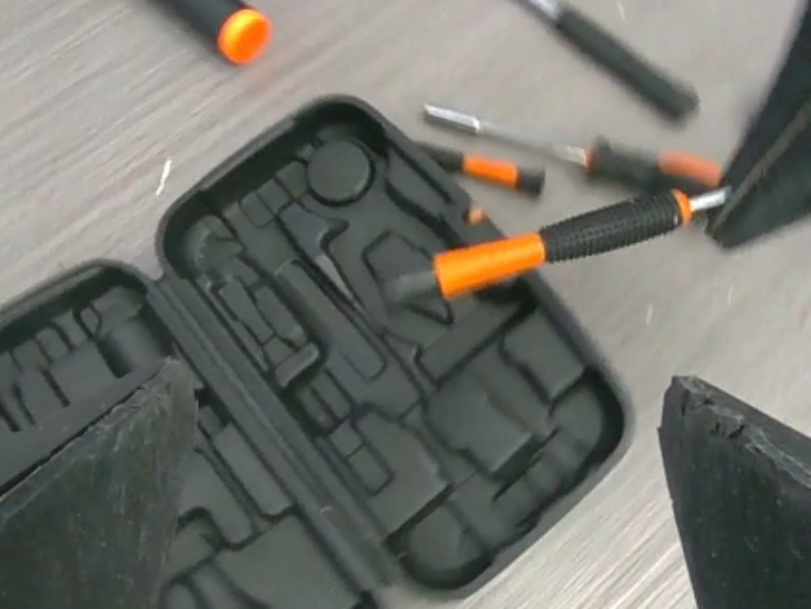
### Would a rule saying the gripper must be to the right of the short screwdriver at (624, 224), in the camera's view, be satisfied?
no

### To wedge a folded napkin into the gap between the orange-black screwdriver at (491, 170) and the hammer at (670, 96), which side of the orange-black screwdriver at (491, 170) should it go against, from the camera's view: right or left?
right

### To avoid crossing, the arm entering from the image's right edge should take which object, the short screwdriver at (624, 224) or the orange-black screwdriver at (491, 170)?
the short screwdriver

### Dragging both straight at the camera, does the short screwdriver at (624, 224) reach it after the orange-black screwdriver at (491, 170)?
no

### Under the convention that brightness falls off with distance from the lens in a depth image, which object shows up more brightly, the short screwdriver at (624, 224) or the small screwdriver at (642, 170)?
the short screwdriver

